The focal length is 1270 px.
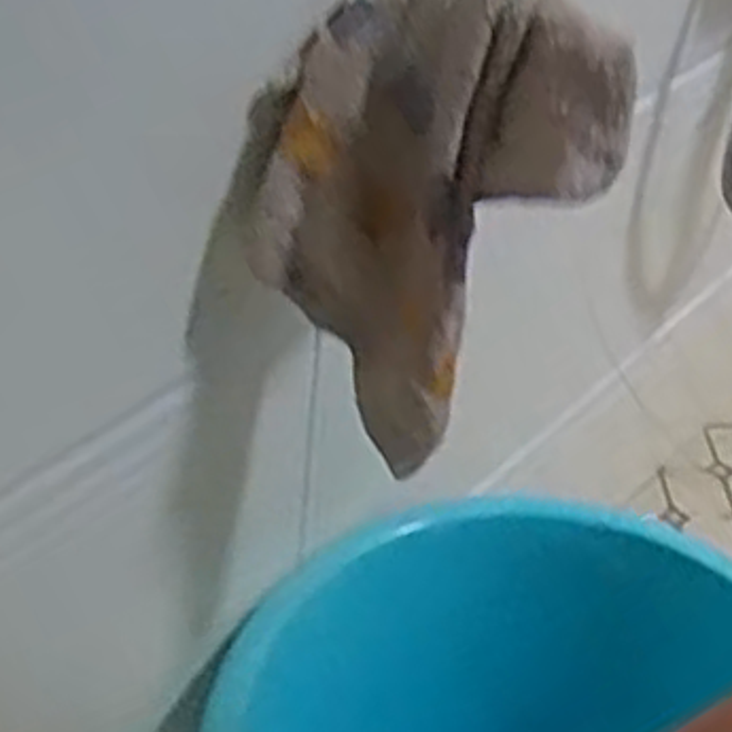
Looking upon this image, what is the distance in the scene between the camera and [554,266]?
883 millimetres

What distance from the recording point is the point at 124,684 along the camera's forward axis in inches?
27.83

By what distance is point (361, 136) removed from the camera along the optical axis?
0.53m

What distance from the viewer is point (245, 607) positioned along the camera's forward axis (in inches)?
30.44

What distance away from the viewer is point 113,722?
71.9cm

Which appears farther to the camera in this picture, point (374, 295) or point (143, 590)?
point (143, 590)

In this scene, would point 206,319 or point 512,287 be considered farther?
point 512,287

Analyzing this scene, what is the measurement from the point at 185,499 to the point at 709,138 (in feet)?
1.78

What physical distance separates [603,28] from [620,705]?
731mm

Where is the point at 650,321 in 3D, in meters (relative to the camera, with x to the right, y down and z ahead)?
(0.248, -0.039, 1.099)

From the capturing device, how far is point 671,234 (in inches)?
40.51

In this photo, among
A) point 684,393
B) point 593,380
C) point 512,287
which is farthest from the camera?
point 684,393

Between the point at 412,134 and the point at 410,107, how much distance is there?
0.01 metres

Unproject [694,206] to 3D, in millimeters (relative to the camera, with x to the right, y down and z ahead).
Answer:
(271, -131, 1038)

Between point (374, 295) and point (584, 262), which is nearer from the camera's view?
point (374, 295)

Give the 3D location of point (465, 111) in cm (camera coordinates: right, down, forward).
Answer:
(3.9, -9.9, 49.6)

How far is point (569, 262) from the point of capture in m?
0.90

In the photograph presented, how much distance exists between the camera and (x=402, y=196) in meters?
0.56

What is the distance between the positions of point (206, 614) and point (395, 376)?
0.719 ft

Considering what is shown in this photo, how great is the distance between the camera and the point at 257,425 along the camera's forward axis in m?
0.68

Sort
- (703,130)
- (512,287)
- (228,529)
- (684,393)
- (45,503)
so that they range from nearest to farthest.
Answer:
(45,503) < (228,529) < (512,287) < (703,130) < (684,393)

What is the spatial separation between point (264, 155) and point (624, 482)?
1116 mm

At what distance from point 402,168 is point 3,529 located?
9.00 inches
